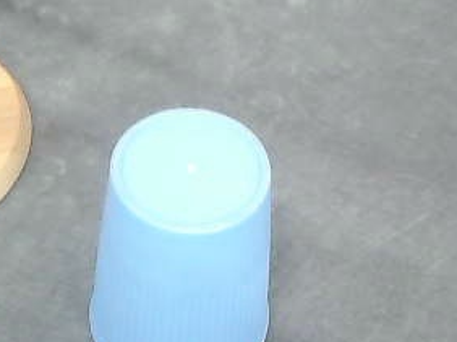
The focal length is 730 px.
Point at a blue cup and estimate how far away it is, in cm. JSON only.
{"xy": [179, 297], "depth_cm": 26.6}
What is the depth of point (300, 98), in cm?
43.1
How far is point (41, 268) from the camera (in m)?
0.350
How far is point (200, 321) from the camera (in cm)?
27.9
